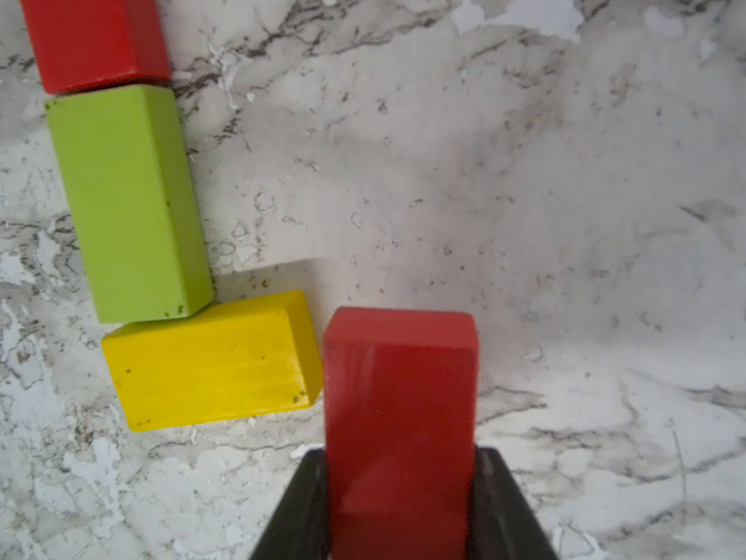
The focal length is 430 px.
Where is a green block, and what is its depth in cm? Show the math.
Position in the image: (118, 140)
Opposite edges: (73, 217), (193, 192)
Size in the image = √((193 - 73)² + (217 - 192)²) = 123 px
Actual size ≈ 3.3 cm
Depth = focal length × actual size / size in the image = 430 × 3.3 / 123 = 11.5 cm
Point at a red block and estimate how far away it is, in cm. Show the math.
Position in the image: (397, 357)
Opposite edges: (328, 458), (473, 464)
Size in the image = √((473 - 328)² + (464 - 458)²) = 145 px
Actual size ≈ 2.8 cm
Depth = focal length × actual size / size in the image = 430 × 2.8 / 145 = 8.3 cm
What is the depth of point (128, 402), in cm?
13.1
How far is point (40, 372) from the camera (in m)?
0.150
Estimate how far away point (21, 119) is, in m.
0.133
